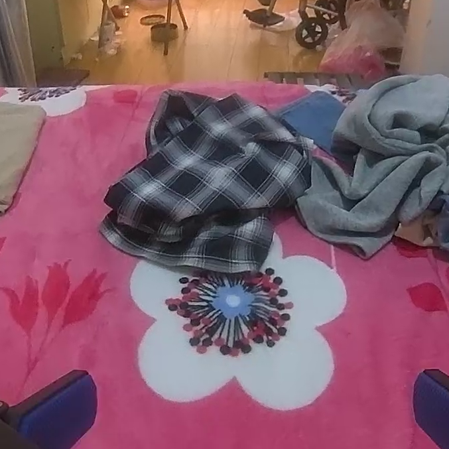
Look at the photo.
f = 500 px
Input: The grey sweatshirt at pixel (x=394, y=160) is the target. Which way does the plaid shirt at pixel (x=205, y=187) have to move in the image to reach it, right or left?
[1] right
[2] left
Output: [1]
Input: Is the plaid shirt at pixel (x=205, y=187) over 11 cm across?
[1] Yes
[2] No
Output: [1]
